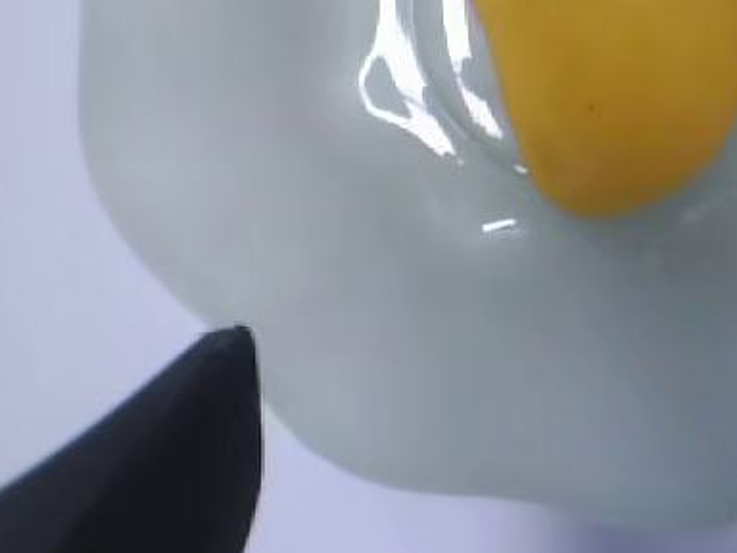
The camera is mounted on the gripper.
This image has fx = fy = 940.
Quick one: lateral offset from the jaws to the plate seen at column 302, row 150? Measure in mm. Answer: left 46 millimeters
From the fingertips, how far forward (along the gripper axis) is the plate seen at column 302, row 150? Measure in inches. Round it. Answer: approximately 4 inches
